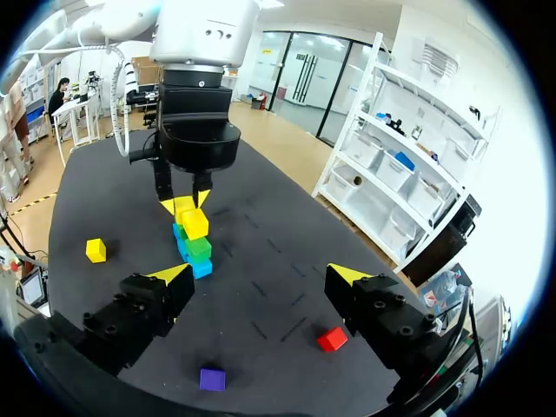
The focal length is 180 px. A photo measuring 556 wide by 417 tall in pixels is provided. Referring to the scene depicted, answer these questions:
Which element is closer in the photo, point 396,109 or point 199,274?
point 199,274

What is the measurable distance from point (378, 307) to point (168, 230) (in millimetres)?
344

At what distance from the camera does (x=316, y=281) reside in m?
0.313

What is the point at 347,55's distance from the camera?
2.084 m

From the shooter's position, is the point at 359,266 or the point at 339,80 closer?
the point at 359,266

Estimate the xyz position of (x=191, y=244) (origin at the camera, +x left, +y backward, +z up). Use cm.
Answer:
(10.6, -24.2, -6.0)

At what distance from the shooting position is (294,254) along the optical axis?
0.351 metres

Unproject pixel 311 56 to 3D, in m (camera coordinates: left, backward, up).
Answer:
(-0.876, -2.647, 2.852)

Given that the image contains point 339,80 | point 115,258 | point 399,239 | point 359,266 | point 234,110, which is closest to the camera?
point 115,258

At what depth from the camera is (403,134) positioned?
115.6 centimetres

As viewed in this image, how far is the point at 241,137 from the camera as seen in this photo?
2489mm

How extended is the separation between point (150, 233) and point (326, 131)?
3.532 m

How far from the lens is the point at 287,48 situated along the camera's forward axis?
287.1 centimetres

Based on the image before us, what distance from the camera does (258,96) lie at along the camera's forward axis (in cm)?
364.1

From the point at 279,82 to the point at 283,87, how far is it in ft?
0.551

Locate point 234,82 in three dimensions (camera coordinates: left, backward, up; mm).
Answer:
(751, -3580, 2817)

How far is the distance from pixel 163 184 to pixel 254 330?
242 millimetres

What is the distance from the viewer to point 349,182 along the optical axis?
1.497 metres

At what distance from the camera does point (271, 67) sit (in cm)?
335.1

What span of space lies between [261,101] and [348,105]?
6.331 ft

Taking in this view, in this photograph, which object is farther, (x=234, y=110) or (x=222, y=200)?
(x=234, y=110)

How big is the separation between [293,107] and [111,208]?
3.887m

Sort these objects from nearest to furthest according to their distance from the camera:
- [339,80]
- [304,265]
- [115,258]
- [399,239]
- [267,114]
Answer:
[115,258] < [304,265] < [399,239] < [339,80] < [267,114]
